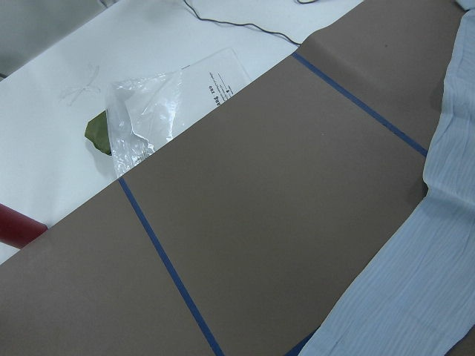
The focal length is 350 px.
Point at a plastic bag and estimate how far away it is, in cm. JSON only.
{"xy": [151, 109], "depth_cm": 82.0}
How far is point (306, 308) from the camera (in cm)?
44.9
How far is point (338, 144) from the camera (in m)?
0.55
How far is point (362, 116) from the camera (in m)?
0.56
